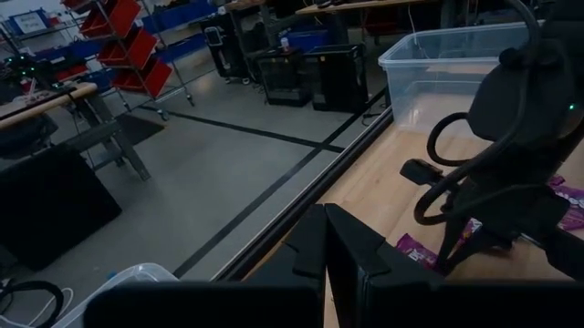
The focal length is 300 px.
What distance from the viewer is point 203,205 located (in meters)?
2.009

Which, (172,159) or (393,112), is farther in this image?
(172,159)

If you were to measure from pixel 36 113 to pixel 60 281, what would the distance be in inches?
42.08

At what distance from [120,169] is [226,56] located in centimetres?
202.5

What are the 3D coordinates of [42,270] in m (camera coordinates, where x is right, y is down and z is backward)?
(-1.587, 0.656, -1.844)

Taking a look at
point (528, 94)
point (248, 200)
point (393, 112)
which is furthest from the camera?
point (248, 200)

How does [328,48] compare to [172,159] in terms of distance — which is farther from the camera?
[172,159]

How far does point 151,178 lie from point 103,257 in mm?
827

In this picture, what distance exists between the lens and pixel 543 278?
30.1cm

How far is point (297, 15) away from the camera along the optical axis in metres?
3.247

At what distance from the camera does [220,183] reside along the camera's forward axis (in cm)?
217.8

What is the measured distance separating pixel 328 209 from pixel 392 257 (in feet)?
0.119

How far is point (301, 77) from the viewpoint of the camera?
114.13 inches

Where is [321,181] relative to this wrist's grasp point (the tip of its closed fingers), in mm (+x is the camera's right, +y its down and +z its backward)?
(37, 7, -394)

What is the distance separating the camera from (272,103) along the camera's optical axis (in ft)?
10.650

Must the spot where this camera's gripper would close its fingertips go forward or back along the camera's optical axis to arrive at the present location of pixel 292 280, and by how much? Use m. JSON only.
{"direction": "back", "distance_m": 0.052}

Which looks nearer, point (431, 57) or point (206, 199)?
point (431, 57)

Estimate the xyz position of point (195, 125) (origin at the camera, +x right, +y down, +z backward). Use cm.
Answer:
(-107.8, -45.3, -324.1)

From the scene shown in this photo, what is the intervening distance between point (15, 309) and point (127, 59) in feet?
8.362

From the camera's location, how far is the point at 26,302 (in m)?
1.605

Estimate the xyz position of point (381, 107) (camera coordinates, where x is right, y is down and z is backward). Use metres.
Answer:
(0.755, -0.503, -2.531)

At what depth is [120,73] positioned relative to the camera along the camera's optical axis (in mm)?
3765

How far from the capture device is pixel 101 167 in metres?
2.670

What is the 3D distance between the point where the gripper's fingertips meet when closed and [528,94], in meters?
0.197

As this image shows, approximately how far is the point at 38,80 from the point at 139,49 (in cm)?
116.3

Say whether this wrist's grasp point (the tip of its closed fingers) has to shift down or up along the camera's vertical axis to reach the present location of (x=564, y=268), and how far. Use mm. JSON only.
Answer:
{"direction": "down", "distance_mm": 68}

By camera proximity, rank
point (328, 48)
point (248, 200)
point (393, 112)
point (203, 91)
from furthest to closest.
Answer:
point (203, 91) > point (328, 48) > point (248, 200) > point (393, 112)
